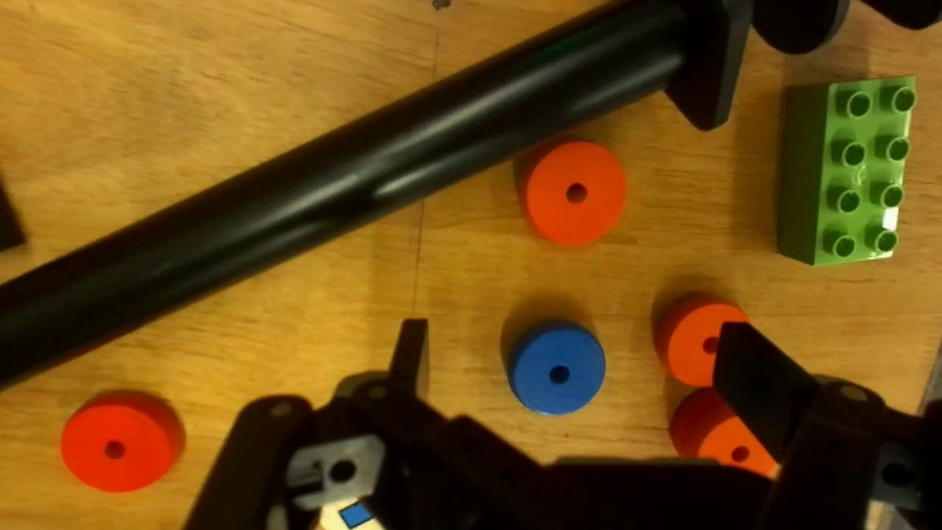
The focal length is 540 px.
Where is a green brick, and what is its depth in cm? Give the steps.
Location: (857, 169)
Endpoints: (840, 263), (851, 82)
Apparent span = √((851 − 840)² + (263 − 82)²) = 181 px
Real span ≈ 6.0 cm
Distance = focal length × real span ÷ apparent span = 540 × 6.0 ÷ 181 = 17.9 cm
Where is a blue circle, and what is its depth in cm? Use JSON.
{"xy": [558, 368], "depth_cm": 20.7}
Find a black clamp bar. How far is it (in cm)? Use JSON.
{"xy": [353, 185], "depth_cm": 14.2}
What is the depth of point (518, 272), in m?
0.201
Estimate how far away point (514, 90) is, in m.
0.138
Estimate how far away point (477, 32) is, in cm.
17.4
